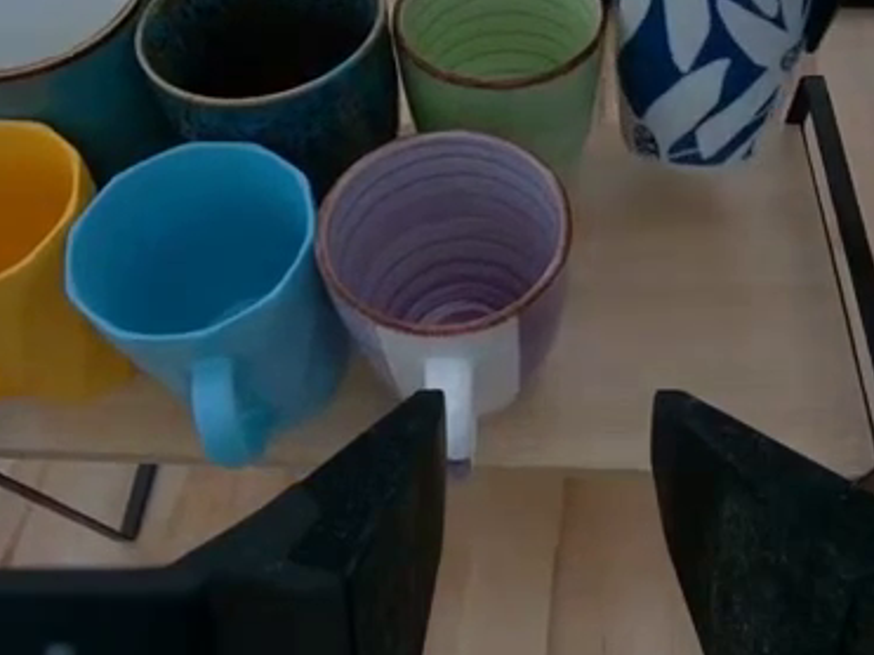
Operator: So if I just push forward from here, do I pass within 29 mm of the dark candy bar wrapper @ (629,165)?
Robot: Not found
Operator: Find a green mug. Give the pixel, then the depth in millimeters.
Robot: (493,38), 346 mm
